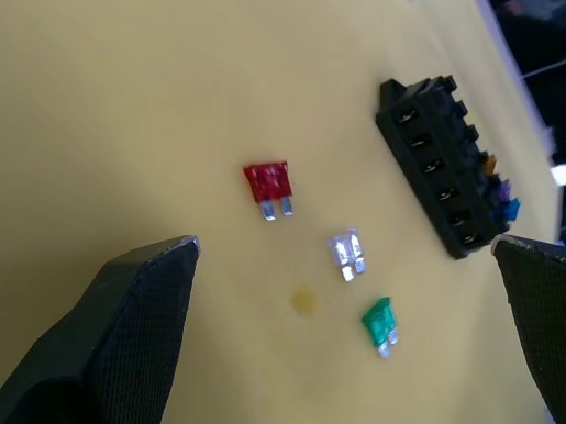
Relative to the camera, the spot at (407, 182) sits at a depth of 23 centimeters.
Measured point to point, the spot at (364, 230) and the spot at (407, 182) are 6 centimeters apart.
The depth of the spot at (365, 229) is 19 centimeters.
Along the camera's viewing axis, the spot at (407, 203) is 22 centimeters out.
